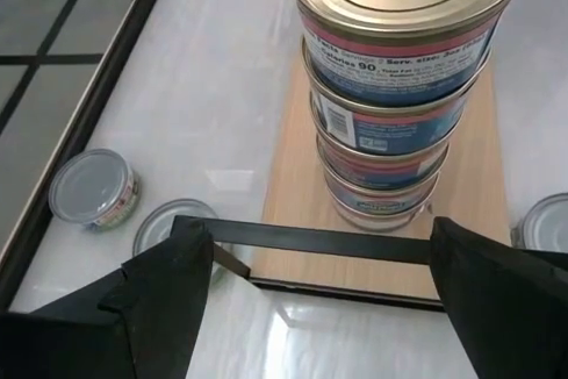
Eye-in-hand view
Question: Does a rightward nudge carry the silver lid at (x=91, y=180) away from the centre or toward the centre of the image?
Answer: toward the centre

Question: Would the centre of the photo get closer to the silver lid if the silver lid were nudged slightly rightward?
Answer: yes

